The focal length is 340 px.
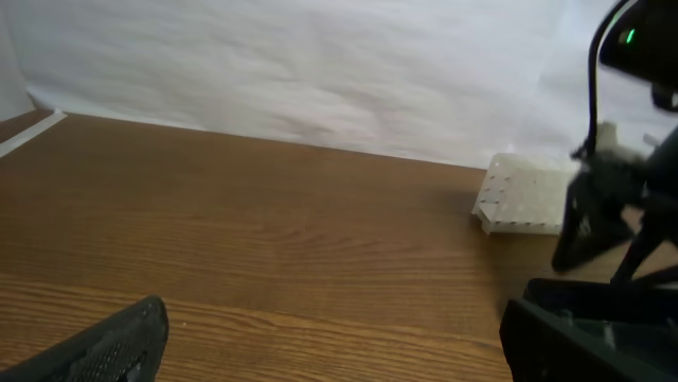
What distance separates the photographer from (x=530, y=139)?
1.992ft

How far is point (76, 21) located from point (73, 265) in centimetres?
45.9

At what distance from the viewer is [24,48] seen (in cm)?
59.1

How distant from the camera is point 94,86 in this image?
2.017 feet

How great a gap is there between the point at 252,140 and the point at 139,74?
0.736 feet

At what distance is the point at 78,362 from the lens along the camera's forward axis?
0.07 metres

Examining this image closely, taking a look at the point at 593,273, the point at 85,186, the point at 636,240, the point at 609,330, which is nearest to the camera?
the point at 636,240

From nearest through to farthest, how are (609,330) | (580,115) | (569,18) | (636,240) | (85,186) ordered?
1. (636,240)
2. (609,330)
3. (85,186)
4. (569,18)
5. (580,115)

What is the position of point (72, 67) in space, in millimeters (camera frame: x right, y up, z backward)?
(-457, 220, -601)

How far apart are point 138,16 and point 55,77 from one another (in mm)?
210

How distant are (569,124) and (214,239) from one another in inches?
23.82

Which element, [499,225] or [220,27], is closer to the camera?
[499,225]

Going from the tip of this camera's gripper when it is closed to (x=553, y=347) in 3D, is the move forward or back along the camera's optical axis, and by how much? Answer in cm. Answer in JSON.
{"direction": "back", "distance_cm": 2.4}

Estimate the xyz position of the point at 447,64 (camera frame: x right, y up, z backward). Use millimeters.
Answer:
(189, 208, -557)

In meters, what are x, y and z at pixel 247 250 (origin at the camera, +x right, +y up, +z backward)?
(-0.092, -0.064, -0.375)

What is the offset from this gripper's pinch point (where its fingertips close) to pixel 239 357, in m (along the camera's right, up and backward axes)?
(-0.072, -0.093, -0.171)

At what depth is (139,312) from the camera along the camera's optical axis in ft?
0.28

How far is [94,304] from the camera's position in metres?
0.29

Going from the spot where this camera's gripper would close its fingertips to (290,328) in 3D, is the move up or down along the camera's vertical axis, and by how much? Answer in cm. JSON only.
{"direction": "down", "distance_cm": 8.2}

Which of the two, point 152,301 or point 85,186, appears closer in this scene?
point 152,301

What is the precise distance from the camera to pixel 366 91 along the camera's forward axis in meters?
0.59

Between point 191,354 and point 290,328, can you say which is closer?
point 191,354

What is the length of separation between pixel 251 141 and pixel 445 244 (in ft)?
1.26

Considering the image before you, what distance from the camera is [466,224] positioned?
47.1 centimetres

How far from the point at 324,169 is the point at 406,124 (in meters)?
0.17

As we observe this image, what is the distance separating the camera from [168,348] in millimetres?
267

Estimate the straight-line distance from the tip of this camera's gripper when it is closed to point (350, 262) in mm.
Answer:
286
